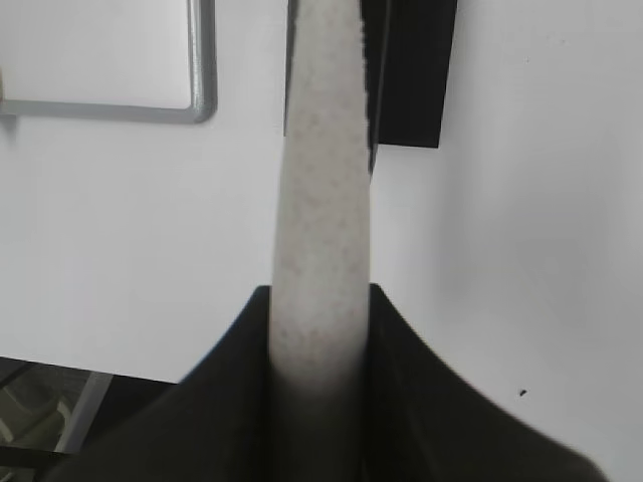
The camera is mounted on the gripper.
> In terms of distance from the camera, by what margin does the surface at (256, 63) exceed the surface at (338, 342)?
172 mm
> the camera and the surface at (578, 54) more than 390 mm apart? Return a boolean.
false
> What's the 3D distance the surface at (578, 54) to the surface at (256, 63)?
153 mm
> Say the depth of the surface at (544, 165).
247 mm
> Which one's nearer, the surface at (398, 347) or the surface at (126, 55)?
the surface at (398, 347)
